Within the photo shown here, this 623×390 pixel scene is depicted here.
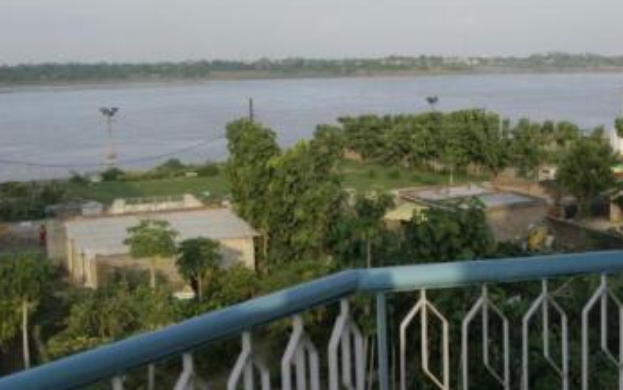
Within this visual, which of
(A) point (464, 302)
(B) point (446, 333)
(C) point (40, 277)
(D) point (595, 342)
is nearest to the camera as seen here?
(B) point (446, 333)

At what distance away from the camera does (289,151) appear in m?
26.1

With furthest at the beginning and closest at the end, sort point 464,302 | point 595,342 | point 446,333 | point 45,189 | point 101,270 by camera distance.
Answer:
point 45,189
point 101,270
point 595,342
point 464,302
point 446,333

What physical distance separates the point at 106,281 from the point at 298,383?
22945 mm

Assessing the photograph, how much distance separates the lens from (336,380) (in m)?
2.14

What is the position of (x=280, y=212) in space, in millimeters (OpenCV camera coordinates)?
(-739, 445, 25166)

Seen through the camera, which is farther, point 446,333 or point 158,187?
point 158,187

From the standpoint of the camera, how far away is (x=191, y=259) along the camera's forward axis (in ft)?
73.6

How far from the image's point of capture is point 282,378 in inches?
80.8

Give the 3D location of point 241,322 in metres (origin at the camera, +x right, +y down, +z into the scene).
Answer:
(-0.12, 0.22, 1.78)

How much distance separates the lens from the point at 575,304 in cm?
751

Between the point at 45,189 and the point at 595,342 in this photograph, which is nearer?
the point at 595,342

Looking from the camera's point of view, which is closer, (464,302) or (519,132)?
(464,302)

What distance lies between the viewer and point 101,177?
58.9 metres

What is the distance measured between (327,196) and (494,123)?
2568 cm

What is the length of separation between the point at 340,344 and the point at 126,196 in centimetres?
4691

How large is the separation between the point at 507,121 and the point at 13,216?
2445 cm

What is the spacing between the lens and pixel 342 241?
11.4 m

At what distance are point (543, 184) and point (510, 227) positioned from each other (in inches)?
452

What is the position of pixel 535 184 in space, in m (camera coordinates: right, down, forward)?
(9.36, -0.46, 41.77)

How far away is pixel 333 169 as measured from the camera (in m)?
28.6

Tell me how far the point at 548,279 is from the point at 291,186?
75.5 ft

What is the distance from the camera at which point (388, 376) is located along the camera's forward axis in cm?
226
